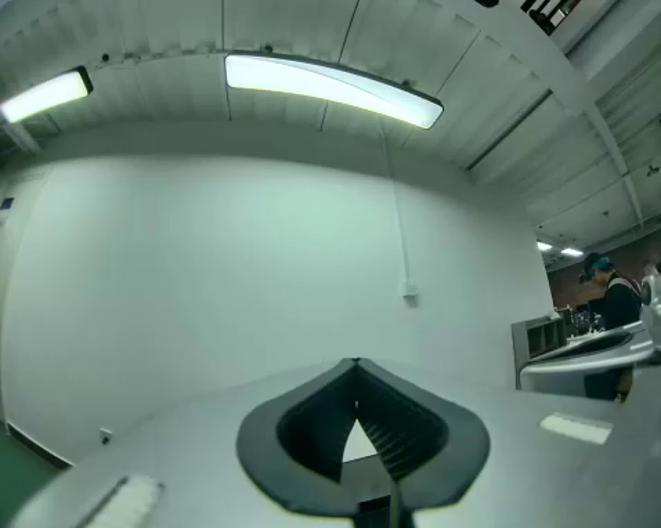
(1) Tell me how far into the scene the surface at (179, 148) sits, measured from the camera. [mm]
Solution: 1201 mm
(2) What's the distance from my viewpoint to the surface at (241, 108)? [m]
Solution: 1.272 m
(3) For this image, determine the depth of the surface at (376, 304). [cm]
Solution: 111.5 cm
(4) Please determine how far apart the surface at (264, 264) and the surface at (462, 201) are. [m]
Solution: 1.619 m
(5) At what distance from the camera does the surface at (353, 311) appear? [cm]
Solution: 108.3 cm
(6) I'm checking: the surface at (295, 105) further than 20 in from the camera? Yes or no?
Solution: yes
